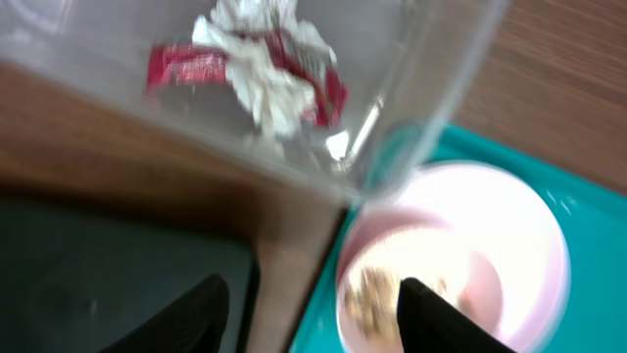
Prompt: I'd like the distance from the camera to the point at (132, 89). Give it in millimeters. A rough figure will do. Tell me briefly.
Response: 236 millimetres or so.

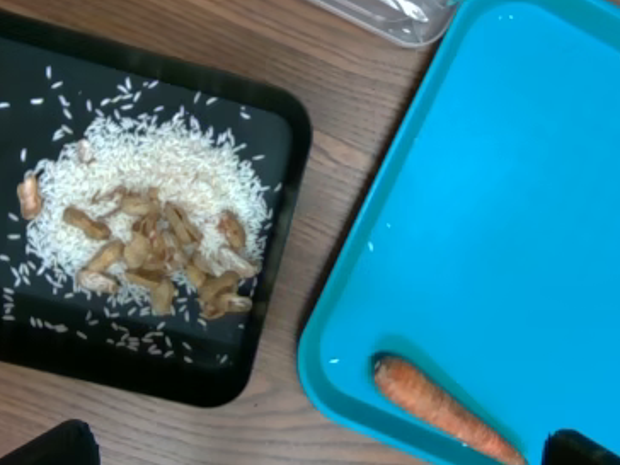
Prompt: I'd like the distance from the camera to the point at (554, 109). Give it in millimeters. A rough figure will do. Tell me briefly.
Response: 348 millimetres or so.

